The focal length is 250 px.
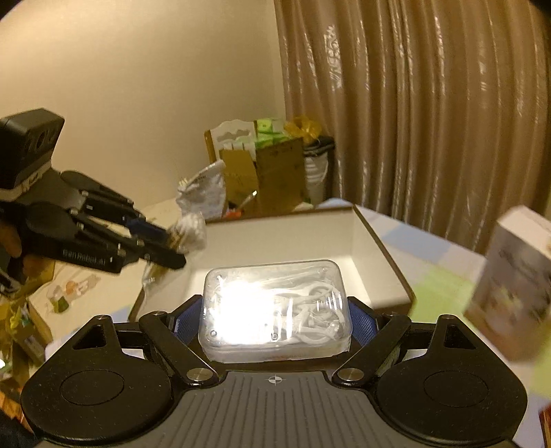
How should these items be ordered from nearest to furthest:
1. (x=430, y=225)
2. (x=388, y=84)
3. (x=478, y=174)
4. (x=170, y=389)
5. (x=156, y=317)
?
(x=170, y=389) → (x=156, y=317) → (x=478, y=174) → (x=388, y=84) → (x=430, y=225)

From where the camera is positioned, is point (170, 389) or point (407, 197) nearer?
point (170, 389)

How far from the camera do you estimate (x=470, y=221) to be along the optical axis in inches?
45.40

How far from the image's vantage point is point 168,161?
1588 millimetres

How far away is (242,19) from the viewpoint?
4.680 ft

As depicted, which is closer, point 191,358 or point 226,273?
point 191,358

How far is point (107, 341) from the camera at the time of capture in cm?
6.3

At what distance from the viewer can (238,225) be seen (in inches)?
18.34

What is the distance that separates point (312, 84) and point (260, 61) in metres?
0.468

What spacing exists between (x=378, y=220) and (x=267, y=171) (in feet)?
2.406

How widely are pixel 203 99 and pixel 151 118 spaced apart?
0.387 m

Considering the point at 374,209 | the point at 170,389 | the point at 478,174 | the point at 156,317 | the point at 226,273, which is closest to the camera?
the point at 170,389

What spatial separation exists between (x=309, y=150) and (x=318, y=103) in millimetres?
470

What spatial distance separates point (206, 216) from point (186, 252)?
41.44 inches

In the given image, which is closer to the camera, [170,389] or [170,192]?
[170,389]

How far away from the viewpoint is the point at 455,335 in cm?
6.8

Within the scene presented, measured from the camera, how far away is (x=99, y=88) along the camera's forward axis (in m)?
1.117

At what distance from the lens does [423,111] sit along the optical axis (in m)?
1.109

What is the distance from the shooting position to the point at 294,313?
4.56 inches

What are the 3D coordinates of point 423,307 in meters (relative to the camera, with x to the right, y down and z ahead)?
(0.253, 0.122, 0.369)

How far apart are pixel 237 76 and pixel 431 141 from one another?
1389 millimetres

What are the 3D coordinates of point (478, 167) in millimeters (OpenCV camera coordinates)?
(1090, -362, 1014)

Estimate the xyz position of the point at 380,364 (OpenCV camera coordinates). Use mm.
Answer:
(29, 35, 59)
